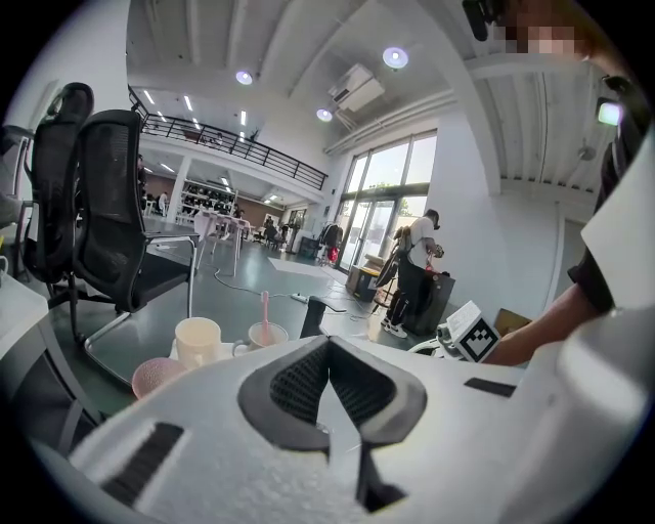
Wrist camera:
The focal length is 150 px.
For the railed gallery at (230, 144) and the spot at pixel (287, 279), which is farther from the camera? Answer in a sentence.
Answer:
I think the railed gallery at (230, 144).
For the spot at pixel (285, 176) and the spot at pixel (372, 131), which is farther from the camera? Answer in a sentence.
Answer:
I think the spot at pixel (285, 176).
For the spot at pixel (260, 300) and the spot at pixel (322, 131), which is farther from the camera? Answer in a sentence.
Answer:
I think the spot at pixel (322, 131).
For the spot at pixel (314, 254) and the spot at pixel (376, 245), which is farther from the camera? Answer in a sentence.
Answer:
I think the spot at pixel (314, 254).
